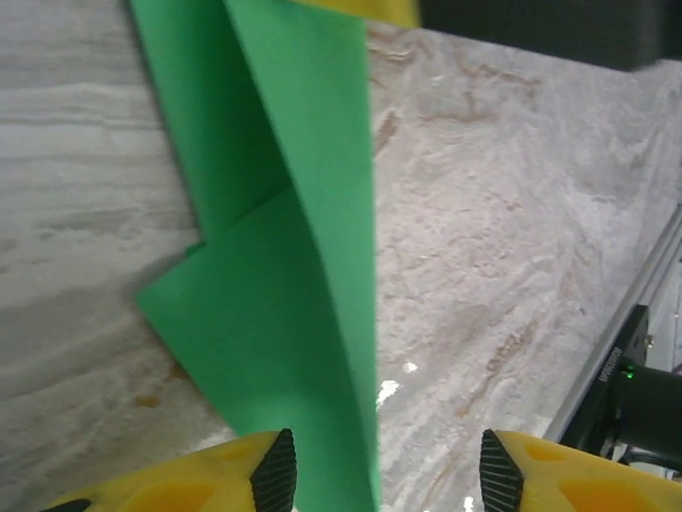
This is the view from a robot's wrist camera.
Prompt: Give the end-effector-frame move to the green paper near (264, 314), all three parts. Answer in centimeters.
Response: 2.7 cm to the left, 2.2 cm up and 1.8 cm forward.

